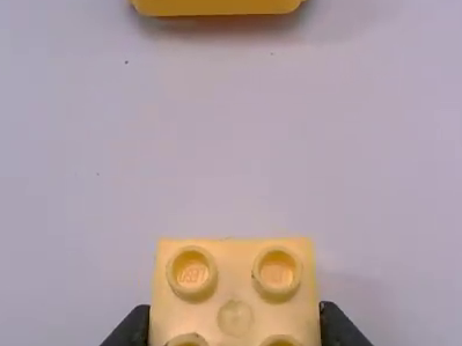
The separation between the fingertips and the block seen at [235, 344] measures 13 millimetres.
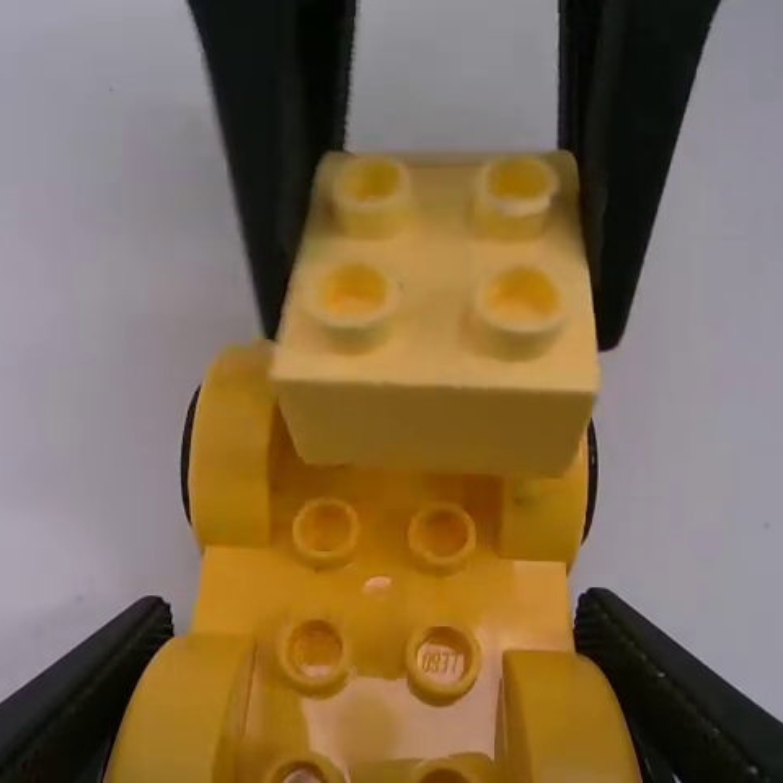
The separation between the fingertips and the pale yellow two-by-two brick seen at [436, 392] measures 48 millimetres.
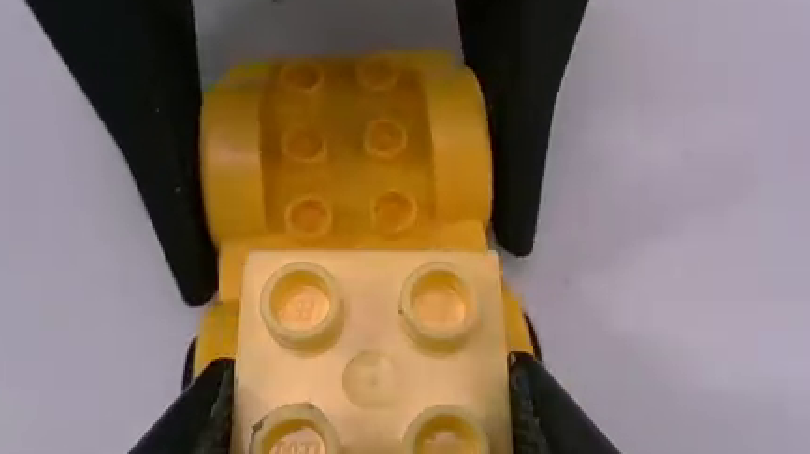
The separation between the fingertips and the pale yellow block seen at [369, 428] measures 15 millimetres.
